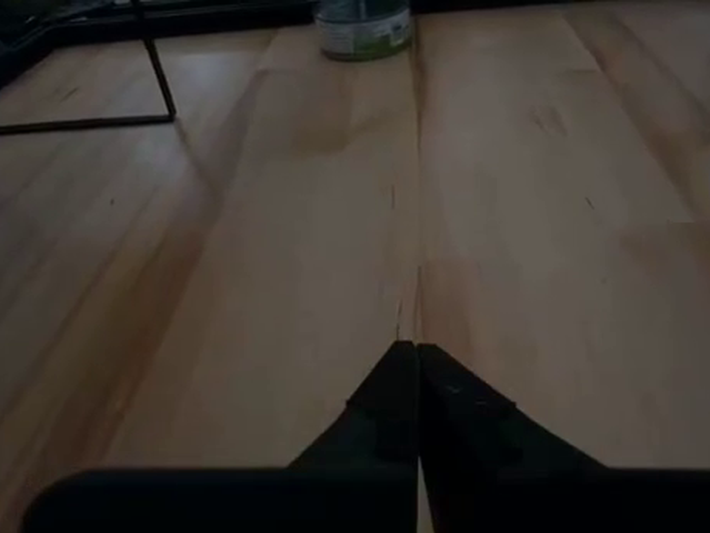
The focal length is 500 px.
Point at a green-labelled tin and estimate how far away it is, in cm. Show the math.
Position in the image: (363, 25)
Endpoints: (318, 30), (409, 30)
Apparent span = 409 - 318 = 91 px
Physical span ~ 7.8 cm
Distance = focal length * physical span / apparent span = 500 * 7.8 / 91 = 42.9 cm
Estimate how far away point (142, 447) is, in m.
0.179
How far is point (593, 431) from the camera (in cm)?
16.8
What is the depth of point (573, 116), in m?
0.324
